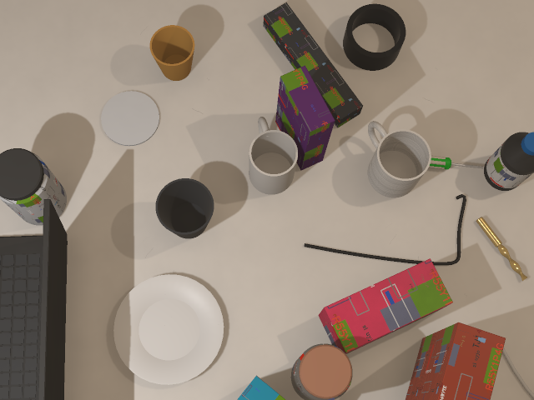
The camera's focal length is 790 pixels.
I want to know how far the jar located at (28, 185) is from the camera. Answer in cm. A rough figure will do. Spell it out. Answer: One hundred five centimetres.
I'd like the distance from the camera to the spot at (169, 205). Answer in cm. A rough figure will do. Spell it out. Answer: One hundred seventeen centimetres.
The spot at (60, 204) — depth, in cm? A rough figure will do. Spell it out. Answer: One hundred sixteen centimetres.
